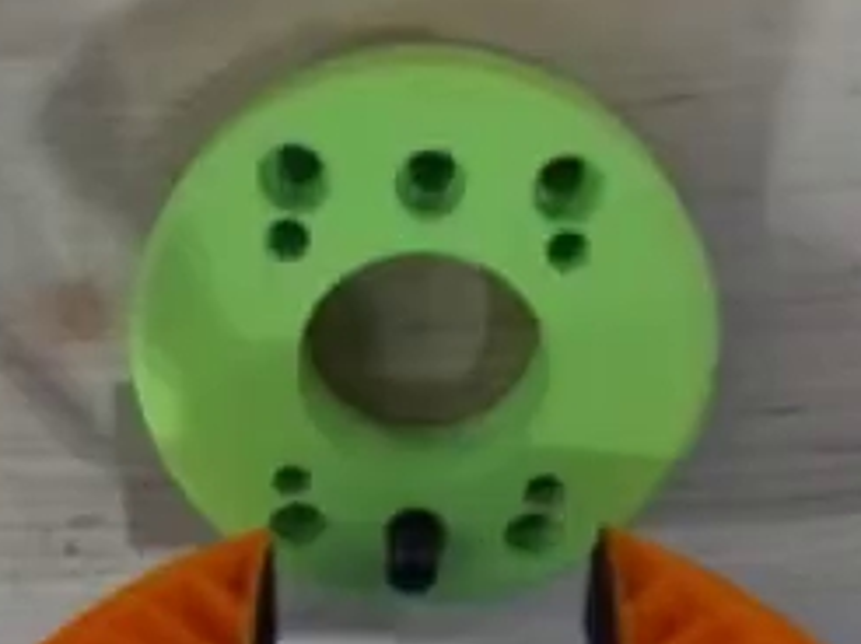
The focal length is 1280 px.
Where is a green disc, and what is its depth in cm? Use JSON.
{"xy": [414, 155], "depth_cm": 18.4}
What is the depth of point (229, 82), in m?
0.194
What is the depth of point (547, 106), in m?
0.175
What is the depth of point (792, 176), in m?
0.199
